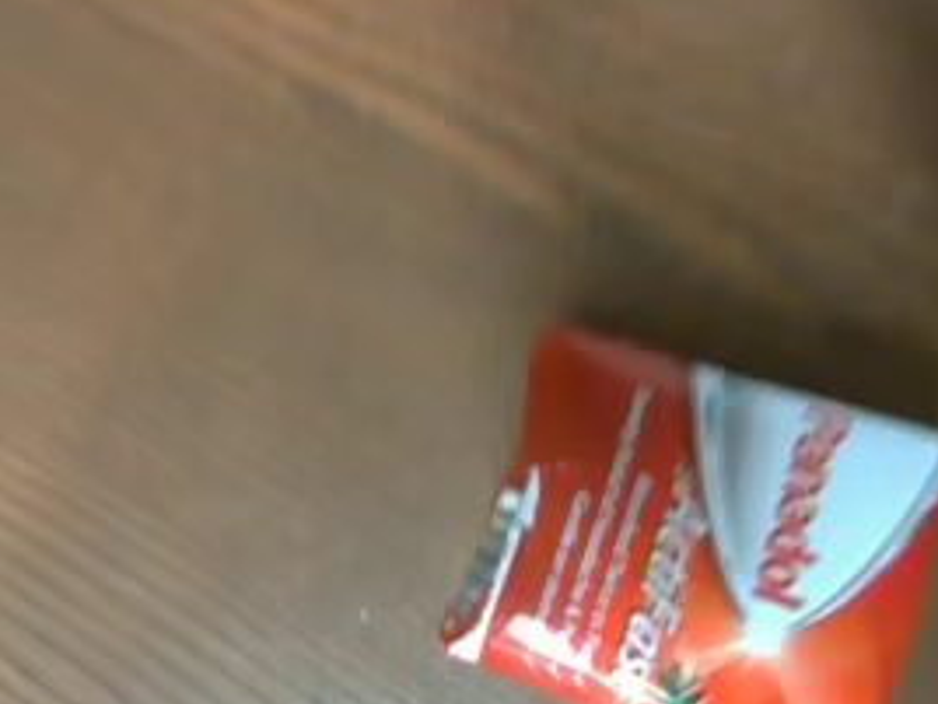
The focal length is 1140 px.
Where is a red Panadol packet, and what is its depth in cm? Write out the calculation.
Position in the image: (698, 576)
Edge pixels: (494, 510), (911, 628)
Span in the image = sqrt((911 - 494)**2 + (628 - 510)**2) = 433 px
Physical span ~ 7.9 cm
Depth = focal length * physical span / span in the image = 1140 * 7.9 / 433 = 20.8 cm
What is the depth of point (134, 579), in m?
0.262
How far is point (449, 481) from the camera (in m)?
0.256
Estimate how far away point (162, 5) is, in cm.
29.9
